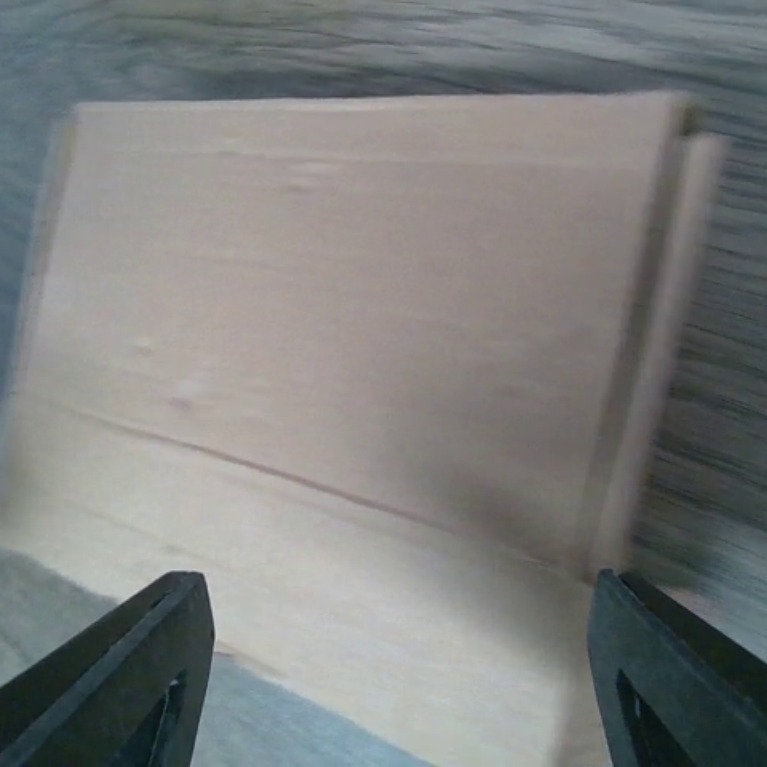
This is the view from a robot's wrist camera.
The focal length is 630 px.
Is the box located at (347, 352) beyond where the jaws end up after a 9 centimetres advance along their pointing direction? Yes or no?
No
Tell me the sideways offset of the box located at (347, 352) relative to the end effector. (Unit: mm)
12 millimetres left or so.
